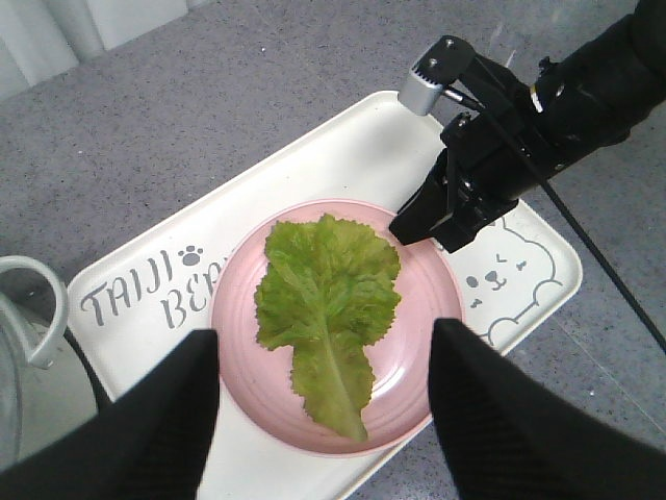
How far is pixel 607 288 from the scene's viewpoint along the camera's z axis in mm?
453

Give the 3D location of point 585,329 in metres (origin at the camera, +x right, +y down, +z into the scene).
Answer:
(0.221, 0.086, 0.436)

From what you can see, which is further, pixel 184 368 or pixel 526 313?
pixel 526 313

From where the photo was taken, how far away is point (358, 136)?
1.673 ft

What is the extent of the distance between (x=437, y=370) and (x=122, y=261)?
38.7 centimetres

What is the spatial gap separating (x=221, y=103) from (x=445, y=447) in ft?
1.560

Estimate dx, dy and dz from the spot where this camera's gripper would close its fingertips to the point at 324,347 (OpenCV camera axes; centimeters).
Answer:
(0.1, 6.3, 27.5)

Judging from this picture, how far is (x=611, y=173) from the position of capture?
0.506 metres

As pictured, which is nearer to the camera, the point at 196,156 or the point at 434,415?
the point at 434,415

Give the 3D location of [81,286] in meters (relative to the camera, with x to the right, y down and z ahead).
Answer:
(-0.201, 0.050, 0.432)

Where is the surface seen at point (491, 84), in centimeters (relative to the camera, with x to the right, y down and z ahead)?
(10.2, -8.6, 31.1)

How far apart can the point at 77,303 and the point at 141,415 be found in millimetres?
391

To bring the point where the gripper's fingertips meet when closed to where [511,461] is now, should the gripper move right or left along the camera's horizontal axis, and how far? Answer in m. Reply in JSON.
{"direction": "right", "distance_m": 0.028}

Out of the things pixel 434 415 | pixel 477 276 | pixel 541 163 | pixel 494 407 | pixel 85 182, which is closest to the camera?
pixel 494 407

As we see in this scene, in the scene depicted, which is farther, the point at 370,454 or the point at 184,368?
the point at 370,454

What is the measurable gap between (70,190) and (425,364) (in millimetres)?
355

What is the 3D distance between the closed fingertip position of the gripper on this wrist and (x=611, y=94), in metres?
0.244

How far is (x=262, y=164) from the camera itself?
19.06 inches

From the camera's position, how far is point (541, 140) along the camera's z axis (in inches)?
12.28

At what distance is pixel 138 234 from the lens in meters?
0.461

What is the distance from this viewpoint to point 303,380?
390 mm

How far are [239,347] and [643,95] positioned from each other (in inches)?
12.77

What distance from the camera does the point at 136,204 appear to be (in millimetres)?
475

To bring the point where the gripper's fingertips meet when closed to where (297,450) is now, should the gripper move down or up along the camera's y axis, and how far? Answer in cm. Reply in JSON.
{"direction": "down", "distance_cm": 12.9}

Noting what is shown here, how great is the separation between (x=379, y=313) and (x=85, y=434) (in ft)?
1.169

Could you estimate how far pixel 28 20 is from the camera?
0.474 metres

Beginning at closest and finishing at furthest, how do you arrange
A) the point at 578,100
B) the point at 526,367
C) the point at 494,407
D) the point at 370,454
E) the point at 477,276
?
the point at 494,407
the point at 578,100
the point at 370,454
the point at 526,367
the point at 477,276
